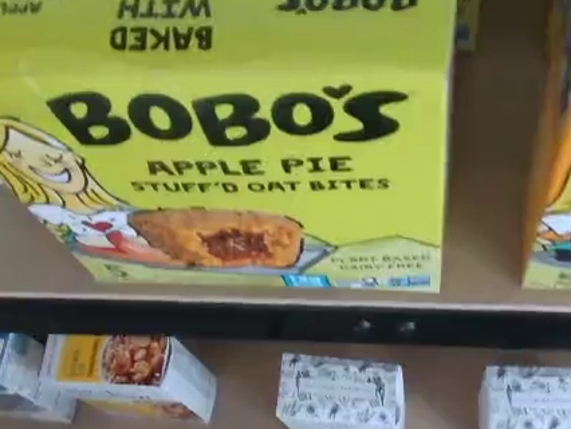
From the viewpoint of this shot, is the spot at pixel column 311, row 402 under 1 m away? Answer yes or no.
yes

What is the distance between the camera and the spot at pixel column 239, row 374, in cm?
around 101.9 cm

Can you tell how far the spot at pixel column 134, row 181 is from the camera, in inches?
around 10.9 in

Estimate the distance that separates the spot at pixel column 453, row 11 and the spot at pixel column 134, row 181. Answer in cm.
around 11.9 cm

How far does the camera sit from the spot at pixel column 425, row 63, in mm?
around 213 mm

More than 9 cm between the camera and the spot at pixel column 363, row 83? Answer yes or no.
yes

